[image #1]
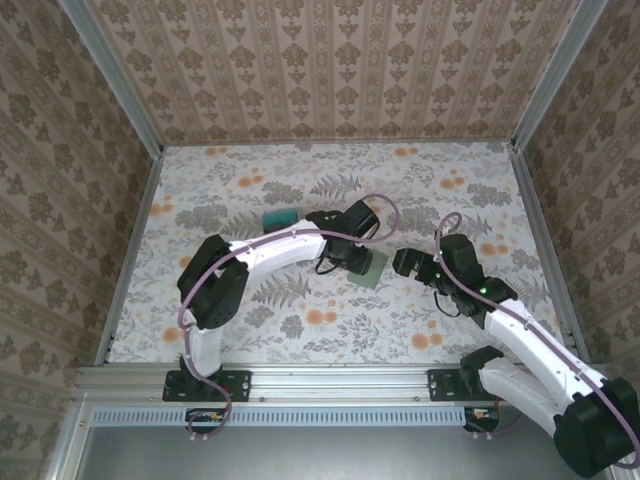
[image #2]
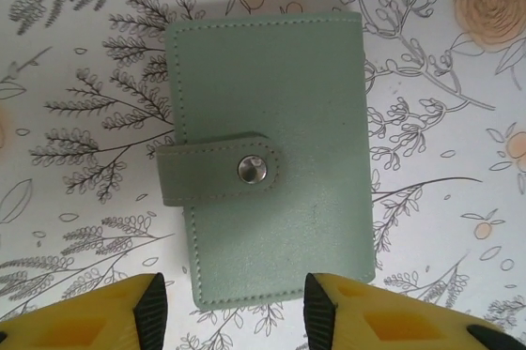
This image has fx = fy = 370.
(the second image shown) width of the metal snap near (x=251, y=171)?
Maybe 1 cm.
